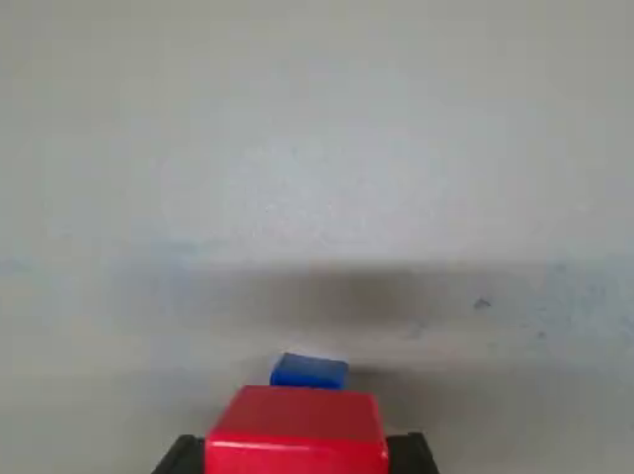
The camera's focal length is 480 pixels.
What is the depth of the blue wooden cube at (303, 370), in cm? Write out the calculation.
Real size ≈ 3.4 cm
Edge pixels: (274, 368), (348, 374)
Size in the image = √((348 - 274)² + (374 - 368)²) = 74 px
Depth = focal length × real size / size in the image = 480 × 3.4 / 74 = 22.1 cm
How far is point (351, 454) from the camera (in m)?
0.12
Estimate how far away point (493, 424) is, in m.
0.23
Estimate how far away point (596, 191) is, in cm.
21.8
